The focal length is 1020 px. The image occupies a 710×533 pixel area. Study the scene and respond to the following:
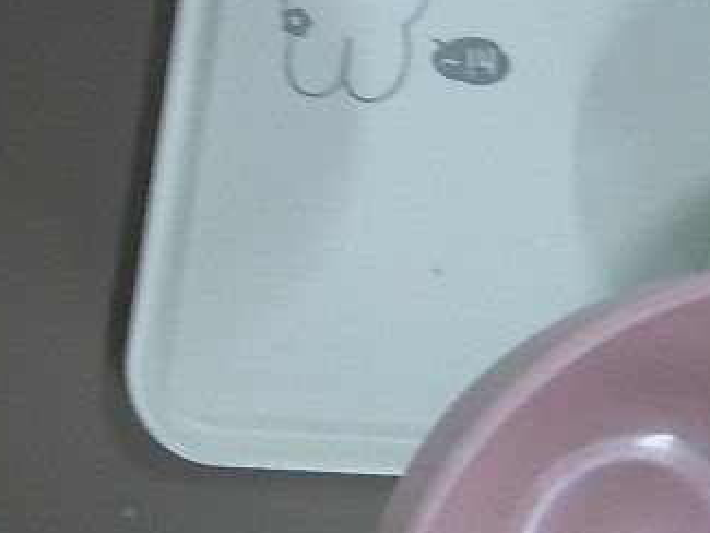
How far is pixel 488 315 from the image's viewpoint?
359mm

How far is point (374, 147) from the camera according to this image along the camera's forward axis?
34.0 centimetres

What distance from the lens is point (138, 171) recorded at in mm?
320

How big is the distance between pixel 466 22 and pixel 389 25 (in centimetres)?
2.7

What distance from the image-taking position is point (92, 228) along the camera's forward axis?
1.043 feet

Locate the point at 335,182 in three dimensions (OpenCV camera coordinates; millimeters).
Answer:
(-7, -28, 338)

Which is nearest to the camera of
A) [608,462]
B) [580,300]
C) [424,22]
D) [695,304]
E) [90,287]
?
[695,304]

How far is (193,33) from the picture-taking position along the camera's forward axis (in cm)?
31.7

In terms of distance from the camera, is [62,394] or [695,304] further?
[62,394]

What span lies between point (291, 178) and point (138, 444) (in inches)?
3.91

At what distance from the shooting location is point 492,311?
35.9 cm

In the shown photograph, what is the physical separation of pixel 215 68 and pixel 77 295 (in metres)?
0.085

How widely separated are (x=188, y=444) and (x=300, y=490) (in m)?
0.043

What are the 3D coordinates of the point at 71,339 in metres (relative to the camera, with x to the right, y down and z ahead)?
(-0.090, 0.023, 0.320)

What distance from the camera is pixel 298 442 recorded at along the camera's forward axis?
1.124 feet

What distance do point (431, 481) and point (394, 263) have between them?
17.5 cm

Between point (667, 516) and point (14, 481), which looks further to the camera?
point (14, 481)

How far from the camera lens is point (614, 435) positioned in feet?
0.708

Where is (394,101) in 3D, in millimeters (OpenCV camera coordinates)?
(13, -56, 340)

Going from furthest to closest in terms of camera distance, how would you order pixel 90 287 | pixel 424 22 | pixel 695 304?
pixel 424 22 > pixel 90 287 > pixel 695 304

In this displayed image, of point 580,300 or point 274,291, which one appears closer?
point 274,291

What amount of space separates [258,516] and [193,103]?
0.454ft

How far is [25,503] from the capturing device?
12.70 inches
